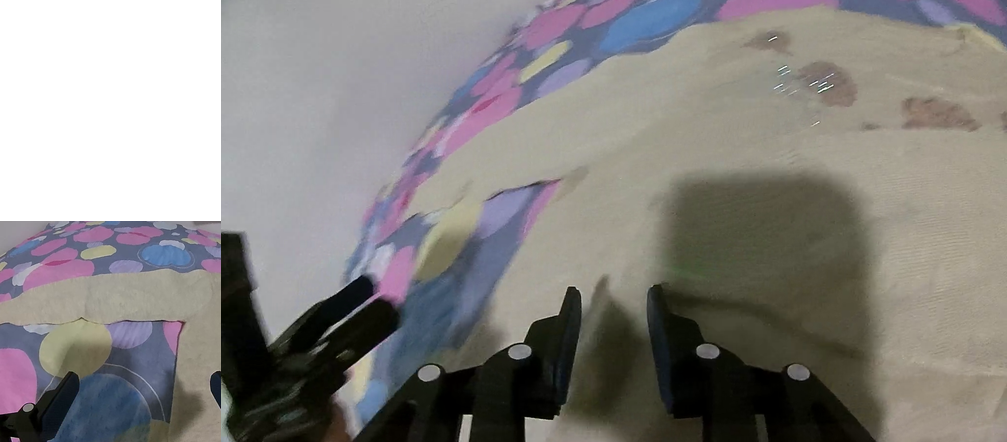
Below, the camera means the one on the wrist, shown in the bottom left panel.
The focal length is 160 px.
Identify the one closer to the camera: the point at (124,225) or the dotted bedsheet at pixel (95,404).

dotted bedsheet at pixel (95,404)

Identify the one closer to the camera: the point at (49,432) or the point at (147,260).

point at (49,432)

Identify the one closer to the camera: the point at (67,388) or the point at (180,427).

point at (67,388)

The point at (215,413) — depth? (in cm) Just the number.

12.8

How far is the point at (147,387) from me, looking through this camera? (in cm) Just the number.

16.6

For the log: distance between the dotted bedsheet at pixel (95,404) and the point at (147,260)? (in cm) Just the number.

34.4

